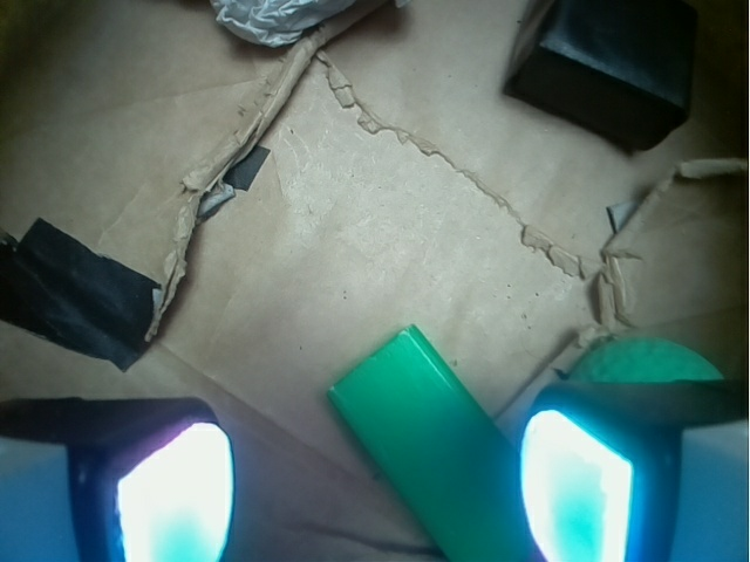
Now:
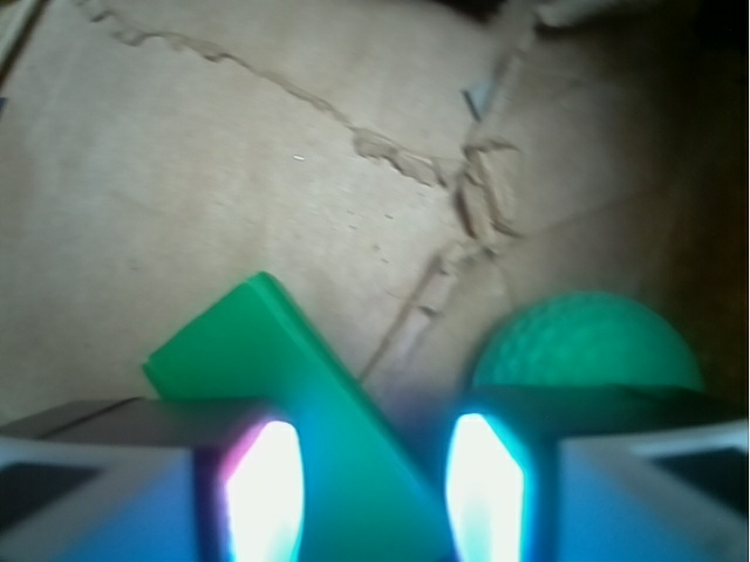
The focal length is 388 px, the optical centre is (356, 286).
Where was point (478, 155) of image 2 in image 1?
[613, 260]
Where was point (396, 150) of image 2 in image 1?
[551, 245]
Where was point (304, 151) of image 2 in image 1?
[482, 234]
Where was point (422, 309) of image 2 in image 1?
[555, 370]
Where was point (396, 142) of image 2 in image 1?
[552, 239]
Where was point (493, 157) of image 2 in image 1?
[624, 263]
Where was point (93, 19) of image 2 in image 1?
[344, 106]
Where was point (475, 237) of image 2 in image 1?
[600, 322]
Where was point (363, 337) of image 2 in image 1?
[504, 383]
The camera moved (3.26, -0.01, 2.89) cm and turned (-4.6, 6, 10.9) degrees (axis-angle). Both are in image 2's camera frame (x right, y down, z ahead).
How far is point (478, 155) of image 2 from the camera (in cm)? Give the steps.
In image 1: (613, 260)
Lens distortion: too large to triangulate
Estimated depth ≈ 8.8 cm
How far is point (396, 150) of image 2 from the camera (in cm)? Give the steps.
In image 1: (551, 245)
Lens distortion: small
Without the rotation = (551, 245) rotated by (4.6, -6, -10.9) degrees = (492, 184)
Shift in x = 492 - 396 = 96 px
Pixels from centre = 492 - 356 = 136 px
Depth = (focal length · move right - pixels from centre · move ahead) / shift = (388 · 3.26 - 136 · 2.89) / 96 = (1264.88 - 393.04) / 96 = 871.84 / 96 = 9.1 cm
